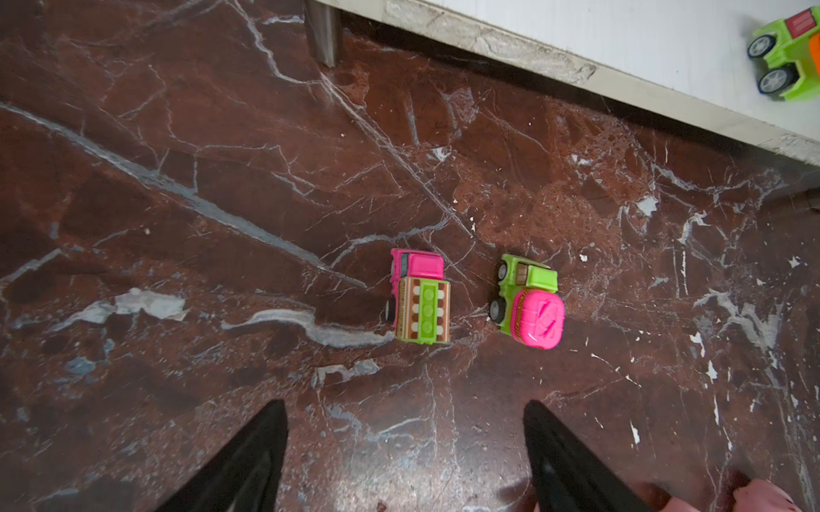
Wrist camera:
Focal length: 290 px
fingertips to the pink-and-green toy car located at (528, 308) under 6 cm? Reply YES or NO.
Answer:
NO
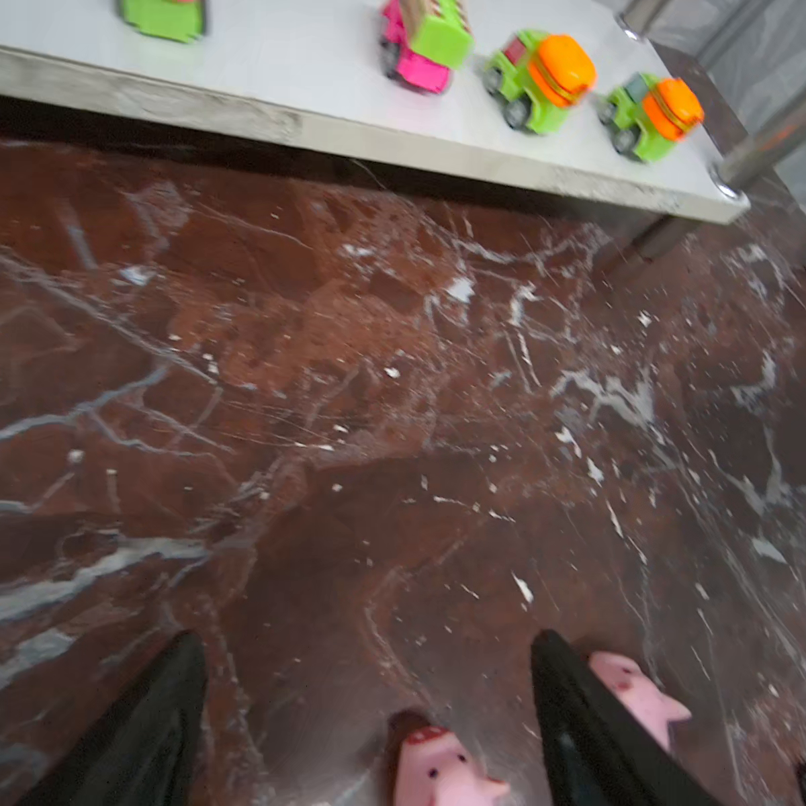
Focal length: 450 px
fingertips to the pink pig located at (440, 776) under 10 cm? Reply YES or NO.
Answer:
YES
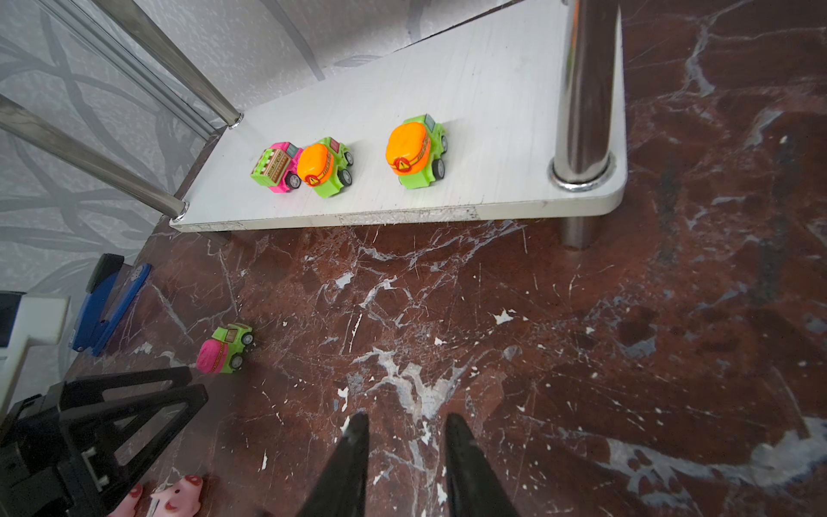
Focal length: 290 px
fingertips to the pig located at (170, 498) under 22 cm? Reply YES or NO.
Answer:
NO
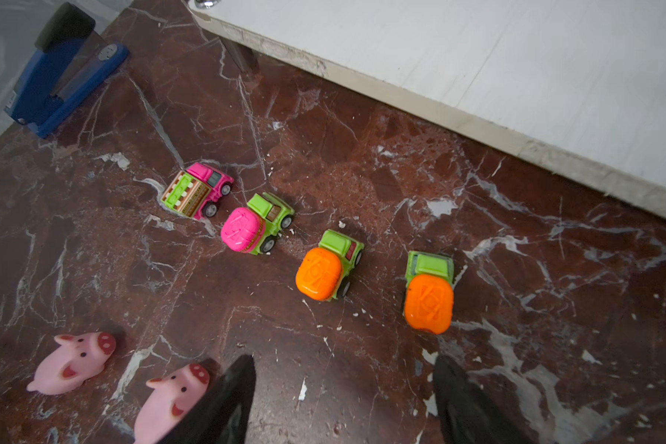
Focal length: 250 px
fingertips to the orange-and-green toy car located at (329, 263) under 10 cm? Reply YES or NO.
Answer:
YES
